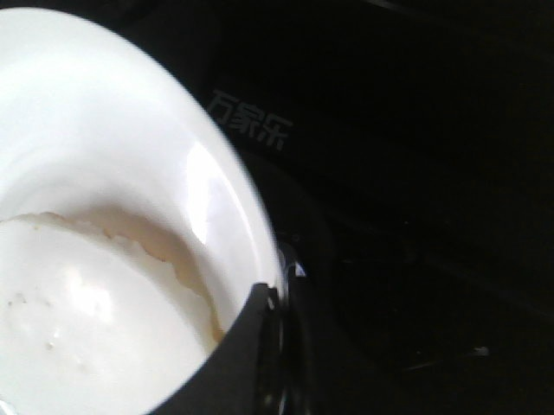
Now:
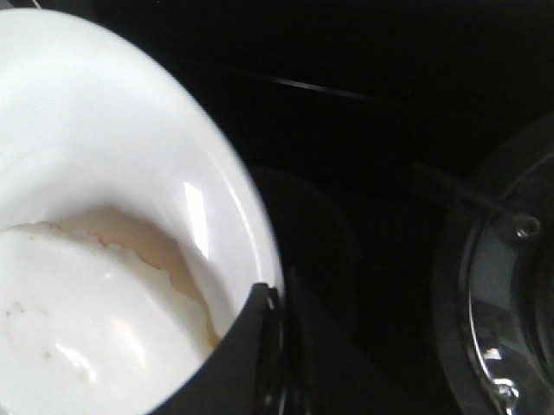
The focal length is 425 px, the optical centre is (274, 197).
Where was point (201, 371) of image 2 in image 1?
on the gripper
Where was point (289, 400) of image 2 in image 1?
on the gripper
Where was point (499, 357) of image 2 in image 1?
out of view
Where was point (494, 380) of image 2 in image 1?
out of view
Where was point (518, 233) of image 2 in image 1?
out of view
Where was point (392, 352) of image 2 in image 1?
[532, 123]
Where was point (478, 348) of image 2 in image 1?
out of view
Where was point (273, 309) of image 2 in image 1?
on the gripper
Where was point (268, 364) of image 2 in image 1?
on the gripper
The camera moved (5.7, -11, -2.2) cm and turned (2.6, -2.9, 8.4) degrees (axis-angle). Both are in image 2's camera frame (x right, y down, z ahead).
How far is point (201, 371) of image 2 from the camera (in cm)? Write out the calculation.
Match in image 1: it moves with the camera, so can't triangulate
Depth by eye ≈ 7.4 cm
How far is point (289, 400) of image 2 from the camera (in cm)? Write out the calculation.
Match in image 1: it moves with the camera, so can't triangulate
Depth by eye ≈ 9.5 cm
